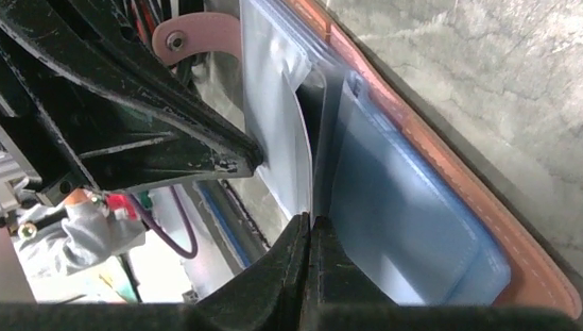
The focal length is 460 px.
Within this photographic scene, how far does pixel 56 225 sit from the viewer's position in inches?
60.80

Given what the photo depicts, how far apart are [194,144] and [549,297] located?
0.16 m

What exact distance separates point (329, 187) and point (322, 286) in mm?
72

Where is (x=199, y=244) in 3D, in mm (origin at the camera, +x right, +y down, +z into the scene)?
(-113, 97, 578)

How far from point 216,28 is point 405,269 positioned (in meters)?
0.15

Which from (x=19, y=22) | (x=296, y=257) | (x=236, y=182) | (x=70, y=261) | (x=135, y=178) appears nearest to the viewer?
(x=296, y=257)

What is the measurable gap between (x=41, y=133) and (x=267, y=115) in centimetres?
11.0

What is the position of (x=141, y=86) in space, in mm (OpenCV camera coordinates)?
(-64, -34, 203)

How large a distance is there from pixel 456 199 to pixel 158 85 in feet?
0.48

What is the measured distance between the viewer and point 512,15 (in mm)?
85

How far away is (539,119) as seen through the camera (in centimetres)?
8.7

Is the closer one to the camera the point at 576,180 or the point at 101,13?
the point at 576,180

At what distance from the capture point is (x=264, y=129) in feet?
0.64

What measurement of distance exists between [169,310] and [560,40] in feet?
0.26

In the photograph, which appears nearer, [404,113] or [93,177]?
[404,113]

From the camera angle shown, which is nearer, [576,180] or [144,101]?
[576,180]

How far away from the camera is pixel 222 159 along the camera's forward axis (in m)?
0.21

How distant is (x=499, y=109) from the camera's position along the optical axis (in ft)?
0.31

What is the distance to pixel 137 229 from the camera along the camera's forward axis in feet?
5.53

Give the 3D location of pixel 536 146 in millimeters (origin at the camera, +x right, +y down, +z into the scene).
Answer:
(50, -4, 89)

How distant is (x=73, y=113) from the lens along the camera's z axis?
0.21 meters

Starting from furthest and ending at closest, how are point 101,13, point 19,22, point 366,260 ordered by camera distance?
point 101,13
point 19,22
point 366,260

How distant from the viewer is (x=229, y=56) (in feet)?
0.80
